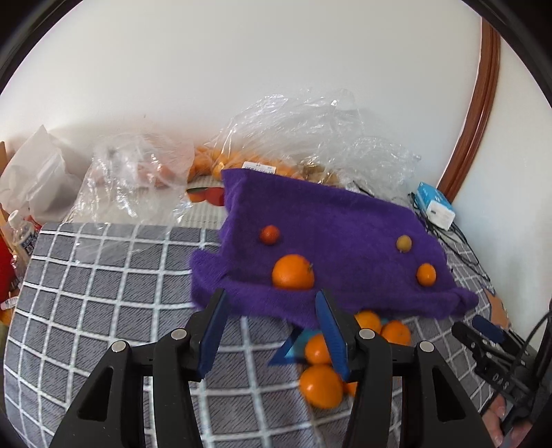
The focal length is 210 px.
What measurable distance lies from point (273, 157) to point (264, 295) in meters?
0.274

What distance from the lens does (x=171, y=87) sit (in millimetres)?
300

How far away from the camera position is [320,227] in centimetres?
30.1

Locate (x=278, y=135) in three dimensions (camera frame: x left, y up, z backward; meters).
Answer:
(-0.010, 0.194, -0.362)

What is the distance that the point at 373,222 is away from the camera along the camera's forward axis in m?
0.345

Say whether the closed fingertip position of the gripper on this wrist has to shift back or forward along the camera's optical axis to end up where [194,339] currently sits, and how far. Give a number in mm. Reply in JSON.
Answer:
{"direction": "back", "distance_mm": 59}

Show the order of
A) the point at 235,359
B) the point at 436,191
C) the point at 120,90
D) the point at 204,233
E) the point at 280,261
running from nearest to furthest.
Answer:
the point at 235,359 < the point at 280,261 < the point at 204,233 < the point at 120,90 < the point at 436,191

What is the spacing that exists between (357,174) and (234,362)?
14.78 inches

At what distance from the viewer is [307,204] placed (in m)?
0.329

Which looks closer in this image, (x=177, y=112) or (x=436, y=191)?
(x=177, y=112)

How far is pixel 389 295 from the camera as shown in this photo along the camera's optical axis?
0.192 m

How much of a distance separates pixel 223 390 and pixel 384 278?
0.231m

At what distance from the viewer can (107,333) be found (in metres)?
0.134

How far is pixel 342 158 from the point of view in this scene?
1.275 feet

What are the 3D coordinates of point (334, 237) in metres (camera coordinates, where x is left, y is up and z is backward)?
(-0.087, 0.003, -0.292)

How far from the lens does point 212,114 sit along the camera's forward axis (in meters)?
0.356

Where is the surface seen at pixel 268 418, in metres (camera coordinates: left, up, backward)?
(0.003, -0.138, -0.121)

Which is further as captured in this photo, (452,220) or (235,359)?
(452,220)

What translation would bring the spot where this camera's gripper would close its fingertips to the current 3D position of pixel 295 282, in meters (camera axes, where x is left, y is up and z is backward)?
(-0.020, -0.003, -0.052)

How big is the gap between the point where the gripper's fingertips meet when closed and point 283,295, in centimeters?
4.0

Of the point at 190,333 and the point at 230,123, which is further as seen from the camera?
the point at 230,123

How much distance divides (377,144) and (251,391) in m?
0.457

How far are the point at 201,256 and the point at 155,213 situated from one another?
0.373 ft

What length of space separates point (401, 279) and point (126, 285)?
1.110 ft

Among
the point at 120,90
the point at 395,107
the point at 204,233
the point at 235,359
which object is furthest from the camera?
the point at 395,107

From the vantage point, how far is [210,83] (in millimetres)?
314

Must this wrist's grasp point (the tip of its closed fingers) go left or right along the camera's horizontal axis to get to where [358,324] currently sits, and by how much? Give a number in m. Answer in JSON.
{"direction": "right", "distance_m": 0.037}
